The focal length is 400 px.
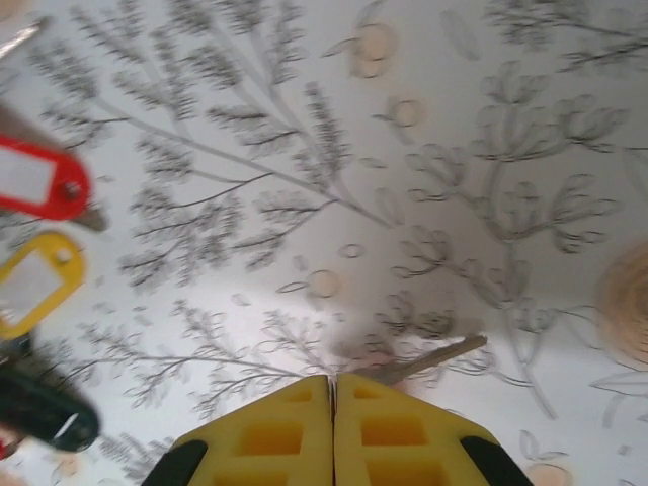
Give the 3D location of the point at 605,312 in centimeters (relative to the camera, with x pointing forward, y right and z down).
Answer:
(11.0, 7.8, 2.0)

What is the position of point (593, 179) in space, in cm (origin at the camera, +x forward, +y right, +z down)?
(10.3, 7.0, -1.7)

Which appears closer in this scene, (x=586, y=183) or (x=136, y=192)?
(x=586, y=183)

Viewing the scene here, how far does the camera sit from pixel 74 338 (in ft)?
0.468

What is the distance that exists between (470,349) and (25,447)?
17.7 cm

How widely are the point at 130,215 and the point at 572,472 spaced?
16.2 cm

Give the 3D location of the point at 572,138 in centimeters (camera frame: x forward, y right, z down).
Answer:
(10.2, 6.4, -2.7)

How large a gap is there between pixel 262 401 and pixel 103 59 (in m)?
0.110

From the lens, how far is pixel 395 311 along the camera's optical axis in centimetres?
12.0

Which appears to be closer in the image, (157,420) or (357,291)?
(357,291)

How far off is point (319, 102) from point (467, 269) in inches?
2.50

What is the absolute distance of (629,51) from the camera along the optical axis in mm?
96

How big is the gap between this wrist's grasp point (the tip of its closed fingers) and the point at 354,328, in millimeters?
32

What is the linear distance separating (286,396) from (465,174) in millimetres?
74

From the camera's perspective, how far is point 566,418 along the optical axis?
11.8cm

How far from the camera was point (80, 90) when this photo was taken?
0.399ft

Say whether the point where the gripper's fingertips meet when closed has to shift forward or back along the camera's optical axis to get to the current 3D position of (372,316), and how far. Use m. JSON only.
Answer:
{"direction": "forward", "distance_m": 0.028}

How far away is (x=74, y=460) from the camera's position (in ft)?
0.511

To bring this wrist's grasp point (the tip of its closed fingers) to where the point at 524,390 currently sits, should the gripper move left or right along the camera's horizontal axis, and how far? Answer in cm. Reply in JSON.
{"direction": "right", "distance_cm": 5.9}

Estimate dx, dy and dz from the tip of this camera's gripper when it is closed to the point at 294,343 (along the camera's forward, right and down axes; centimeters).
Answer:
(3.5, -1.2, -0.3)

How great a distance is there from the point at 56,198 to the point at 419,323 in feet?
0.405

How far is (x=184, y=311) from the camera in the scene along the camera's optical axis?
0.434 feet

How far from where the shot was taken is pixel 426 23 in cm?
10.2

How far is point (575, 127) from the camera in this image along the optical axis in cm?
10.1
